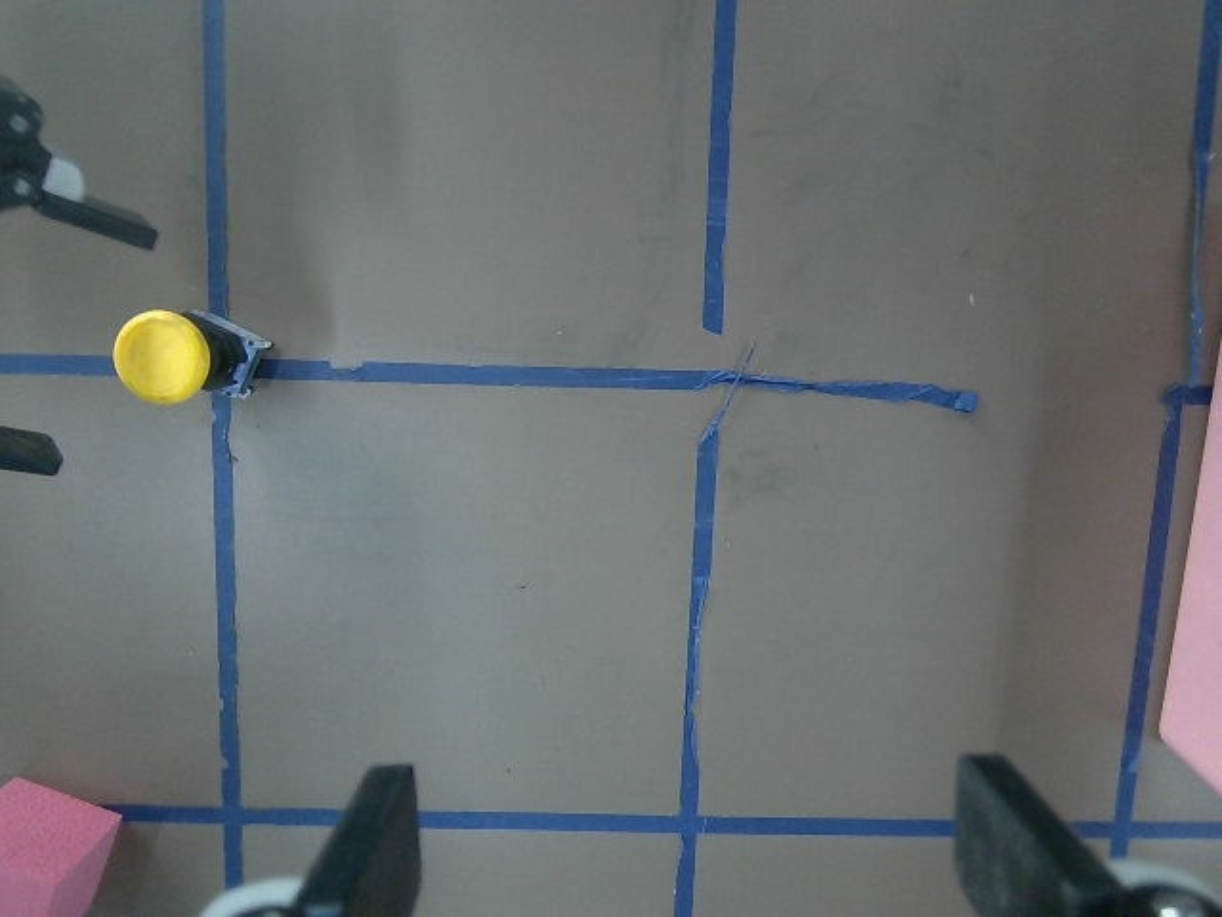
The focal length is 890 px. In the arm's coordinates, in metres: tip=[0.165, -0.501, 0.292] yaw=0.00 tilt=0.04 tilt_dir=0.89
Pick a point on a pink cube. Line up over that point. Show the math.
Pink cube: pixel (58, 839)
Going straight down, the gripper lands at: (629, 532)
Gap right in the image ≈ -0.285 m
Gap up in the image ≈ -0.143 m
Image right, in the arm's axes = (cos(yaw), sin(yaw)) = (cos(0.00), sin(0.00)) = (1.000, 0.000)
Image up, in the arm's axes = (-sin(yaw), cos(yaw)) = (0.000, 1.000)
Move = gap right * image right + gap up * image up = -0.285 * (1.000, 0.000) + (-0.143) * (0.000, 1.000) = (-0.285, -0.143) m
Goal = tip + move = (0.165, -0.501) + (-0.285, -0.143) = (-0.120, -0.644) m
Length of the move = sqrt((-0.285)^2 + (-0.143)^2) = 0.319 m
Already lined up (within 0.02 m)? 0.319 >= 0.02, so no
